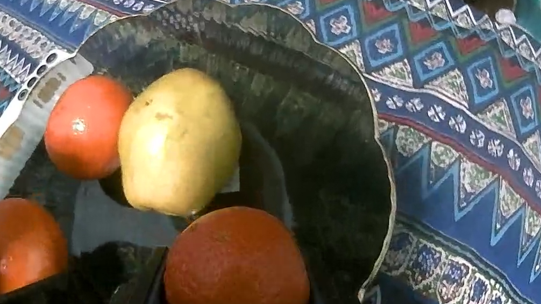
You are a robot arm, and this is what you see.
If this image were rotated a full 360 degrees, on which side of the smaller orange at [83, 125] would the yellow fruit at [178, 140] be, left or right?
right
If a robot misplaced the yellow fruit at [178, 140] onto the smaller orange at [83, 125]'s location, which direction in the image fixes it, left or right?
right
